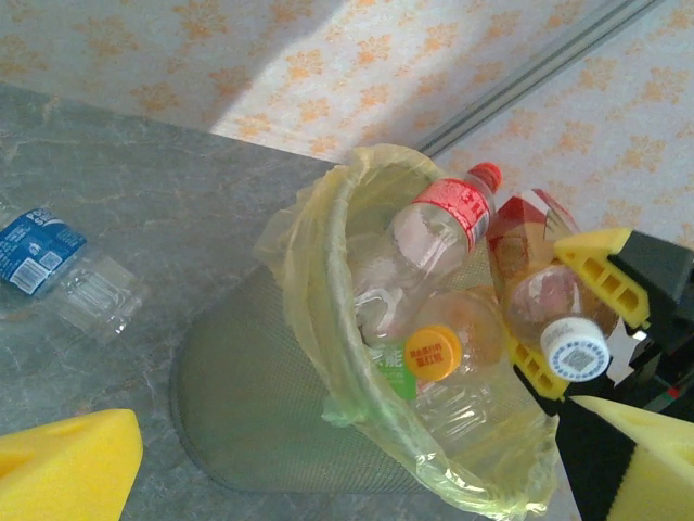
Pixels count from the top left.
Were the two exactly the same model, which would appear tinier in this gripper's view, the white cap at pixel (572,342) or the red cap at pixel (488,173)?
The red cap.
If this photo were converted to a disparity image with closer points shown lighter, which would be lighter, the red cap at pixel (488,173) or the white cap at pixel (572,342)?
The white cap.
To keep the red cap at pixel (488,173) in the shot while discarding one half, left or right, which half goes?
Left.
If I poke the red cap at pixel (488,173) on its right side, will it slide toward the centre of the photo?
Yes.
If a banner gradually covered the image from the bottom up, which of the white cap at pixel (572,342) or the red cap at pixel (488,173) would be hidden first?
The white cap.
